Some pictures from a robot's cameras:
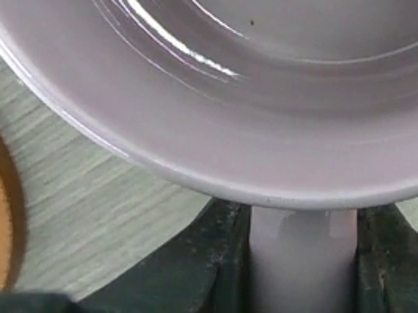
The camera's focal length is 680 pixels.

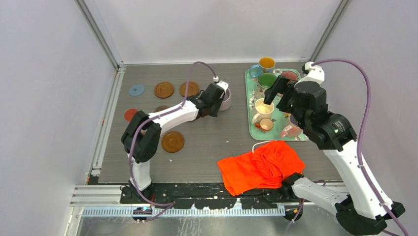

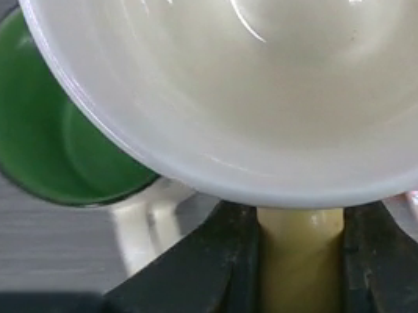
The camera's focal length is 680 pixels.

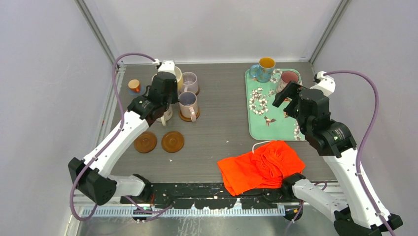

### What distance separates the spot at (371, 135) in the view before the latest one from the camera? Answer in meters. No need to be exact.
0.11 m

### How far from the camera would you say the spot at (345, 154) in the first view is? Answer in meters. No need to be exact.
0.09 m

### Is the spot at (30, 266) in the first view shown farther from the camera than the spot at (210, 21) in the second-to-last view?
yes

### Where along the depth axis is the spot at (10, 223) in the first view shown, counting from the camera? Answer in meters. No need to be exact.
0.23 m

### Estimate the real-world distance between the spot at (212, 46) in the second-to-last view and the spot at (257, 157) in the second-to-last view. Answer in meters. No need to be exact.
0.03 m

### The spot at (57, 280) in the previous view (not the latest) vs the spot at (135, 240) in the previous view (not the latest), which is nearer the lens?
the spot at (135, 240) in the previous view (not the latest)

